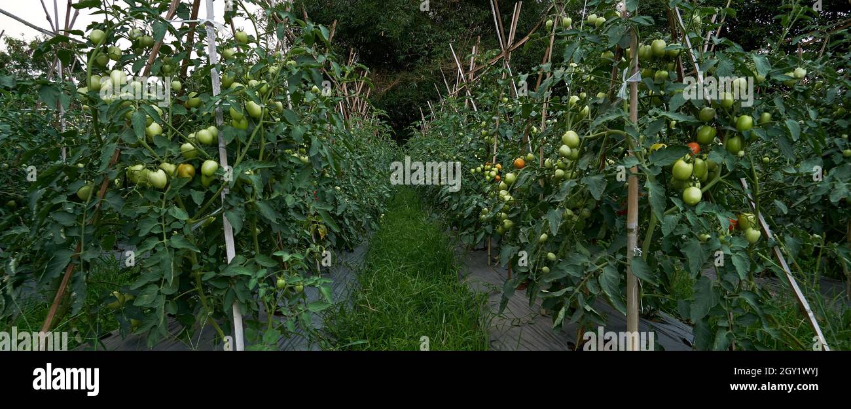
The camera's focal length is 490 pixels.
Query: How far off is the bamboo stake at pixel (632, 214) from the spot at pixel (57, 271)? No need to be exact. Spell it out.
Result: one hundred ninety-three centimetres
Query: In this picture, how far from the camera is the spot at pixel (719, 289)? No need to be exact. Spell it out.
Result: one hundred sixty-four centimetres
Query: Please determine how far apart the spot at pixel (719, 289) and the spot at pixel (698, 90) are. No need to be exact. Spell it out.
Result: sixty-six centimetres
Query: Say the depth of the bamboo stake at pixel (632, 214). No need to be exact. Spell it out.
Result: one hundred sixty-eight centimetres
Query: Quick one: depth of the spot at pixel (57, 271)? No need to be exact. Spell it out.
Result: one hundred sixty-five centimetres
